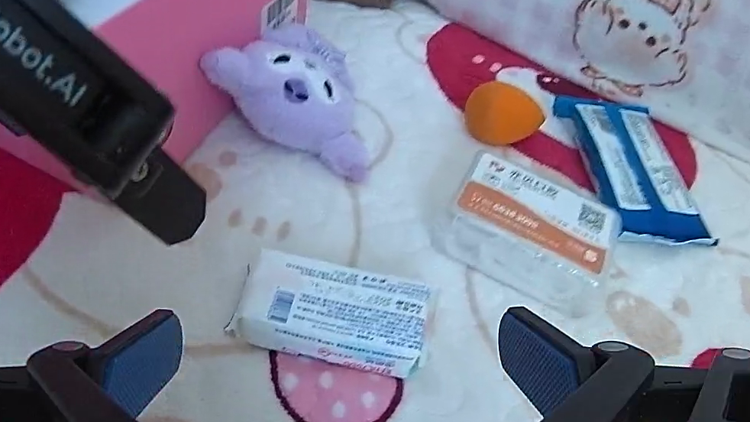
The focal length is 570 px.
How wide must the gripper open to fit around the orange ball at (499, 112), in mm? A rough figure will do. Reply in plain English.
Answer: The orange ball at (499, 112) has a width of 44 millimetres.
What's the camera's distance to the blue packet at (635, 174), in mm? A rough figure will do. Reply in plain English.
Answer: As far as I can tell, the blue packet at (635, 174) is 321 millimetres from the camera.
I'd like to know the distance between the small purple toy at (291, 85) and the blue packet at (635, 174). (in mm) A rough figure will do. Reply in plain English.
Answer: The 3D distance between the small purple toy at (291, 85) and the blue packet at (635, 174) comes to 216 millimetres.
